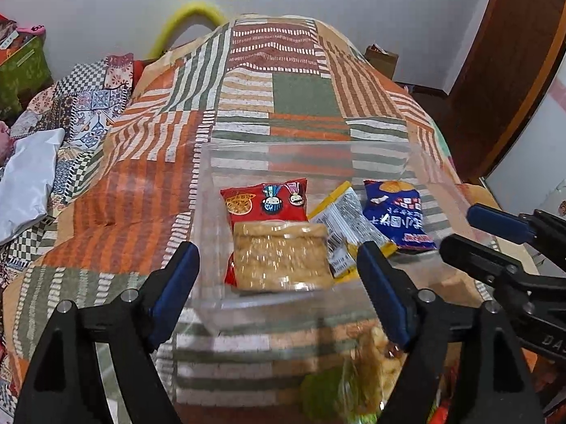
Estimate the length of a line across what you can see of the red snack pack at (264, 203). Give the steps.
Physical size ~ 7.6 cm
Edges: (227, 208), (306, 199)
Size in the image = sqrt((306 - 227)**2 + (208 - 199)**2) = 80 px
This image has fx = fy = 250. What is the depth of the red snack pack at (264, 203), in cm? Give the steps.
Depth = focal length * physical size / size in the image = 250 * 7.6 / 80 = 23.8 cm
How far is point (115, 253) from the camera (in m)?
0.20
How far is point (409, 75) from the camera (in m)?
1.74
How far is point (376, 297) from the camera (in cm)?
8.5
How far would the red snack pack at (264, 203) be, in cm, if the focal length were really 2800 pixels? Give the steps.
Depth = focal length * physical size / size in the image = 2800 * 7.6 / 80 = 266.0 cm
